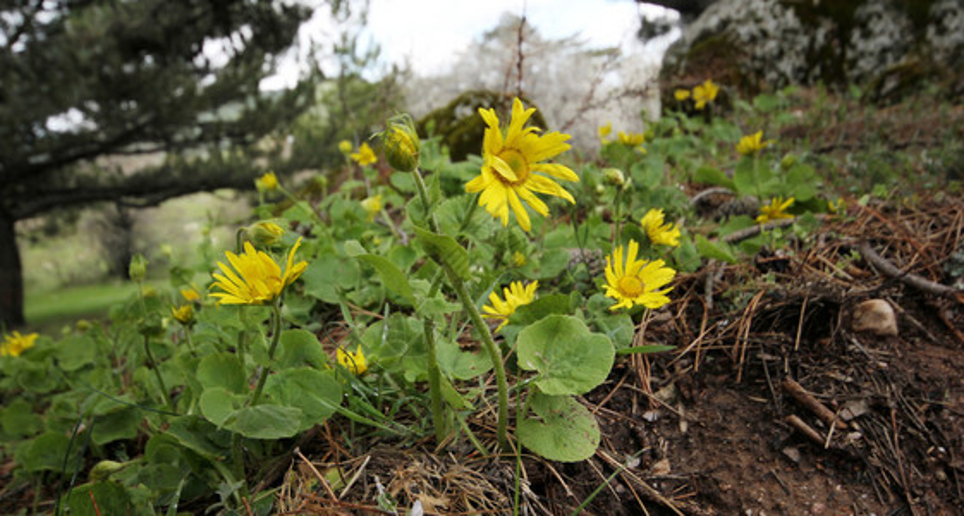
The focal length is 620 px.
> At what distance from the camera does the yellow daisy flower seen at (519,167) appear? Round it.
around 26 centimetres
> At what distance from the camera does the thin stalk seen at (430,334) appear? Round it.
around 27 centimetres
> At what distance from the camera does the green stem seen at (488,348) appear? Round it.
around 27 centimetres
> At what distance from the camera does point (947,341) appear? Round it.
around 36 centimetres
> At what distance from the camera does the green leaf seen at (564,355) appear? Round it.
around 28 centimetres
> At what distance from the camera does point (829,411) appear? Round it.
around 32 centimetres
